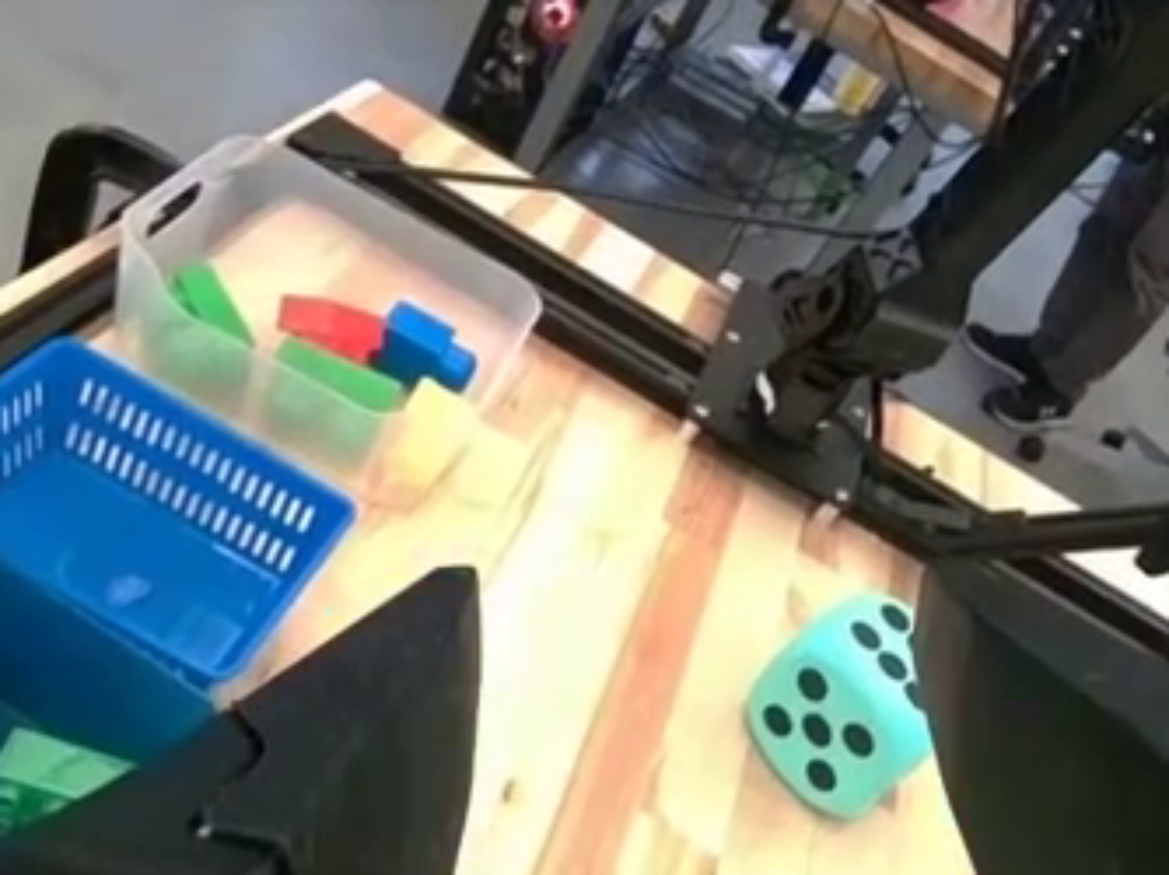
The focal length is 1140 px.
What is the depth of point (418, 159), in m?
0.834
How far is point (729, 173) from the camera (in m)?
2.609
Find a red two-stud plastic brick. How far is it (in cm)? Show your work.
Pixel: (337, 327)
Edge pixels: (281, 303), (381, 345)
Size in the image = √((381 − 281)² + (345 − 303)²) = 108 px
Actual size ≈ 5.5 cm
Distance from the camera = focal length × actual size / size in the image = 1140 × 5.5 / 108 = 58.1 cm
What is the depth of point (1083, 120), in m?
0.564
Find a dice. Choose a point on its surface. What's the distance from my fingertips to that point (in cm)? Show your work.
Where the fingertips would meet: pixel (718, 607), depth ≈ 11.0 cm
Dice: pixel (834, 715), depth ≈ 53.9 cm
Ahead = object depth − fingertip depth = 53.9 − 11.0 = 42.9 cm
Right of the fingertips ≈ 9.5 cm
Down from the fingertips ≈ 12.7 cm
Total distance = √(ahead² + right² + down²) = √(42.9² + 9.5² + 12.7²) = 45.7 cm
